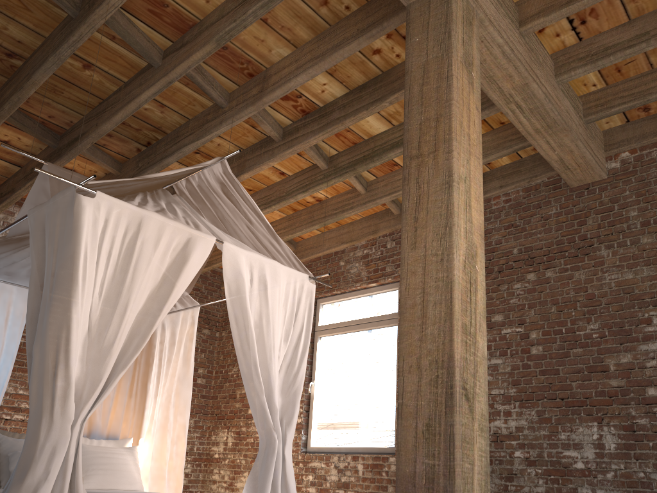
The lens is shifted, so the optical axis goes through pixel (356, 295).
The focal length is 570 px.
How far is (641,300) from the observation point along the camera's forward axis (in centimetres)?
440

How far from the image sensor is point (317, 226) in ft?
20.0

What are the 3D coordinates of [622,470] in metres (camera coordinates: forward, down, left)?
(4.18, 1.29, -1.96)

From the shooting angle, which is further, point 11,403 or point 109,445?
point 11,403

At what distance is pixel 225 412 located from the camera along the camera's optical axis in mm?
7268

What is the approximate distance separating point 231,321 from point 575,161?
2.92 metres

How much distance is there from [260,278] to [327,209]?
238 centimetres

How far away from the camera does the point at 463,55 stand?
2823mm

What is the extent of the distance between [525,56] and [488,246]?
2.12m

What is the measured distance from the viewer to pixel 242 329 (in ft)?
12.0

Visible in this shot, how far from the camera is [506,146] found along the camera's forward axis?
478cm

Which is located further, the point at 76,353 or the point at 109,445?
the point at 109,445

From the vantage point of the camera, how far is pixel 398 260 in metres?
6.07

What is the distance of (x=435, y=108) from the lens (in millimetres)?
2711

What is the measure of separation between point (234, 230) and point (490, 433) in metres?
2.76

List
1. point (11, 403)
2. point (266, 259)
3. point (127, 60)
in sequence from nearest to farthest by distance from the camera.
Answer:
point (266, 259) < point (127, 60) < point (11, 403)

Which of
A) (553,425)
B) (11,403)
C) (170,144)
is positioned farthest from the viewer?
(11,403)

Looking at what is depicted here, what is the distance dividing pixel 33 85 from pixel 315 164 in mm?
2383

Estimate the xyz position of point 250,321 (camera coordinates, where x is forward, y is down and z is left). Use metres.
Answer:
(3.66, 0.17, 0.68)

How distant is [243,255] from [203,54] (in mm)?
1339

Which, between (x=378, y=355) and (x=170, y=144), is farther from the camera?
(x=378, y=355)

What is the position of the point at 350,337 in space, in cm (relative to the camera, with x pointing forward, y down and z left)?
(635, 47, 7)

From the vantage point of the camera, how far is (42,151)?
206 inches
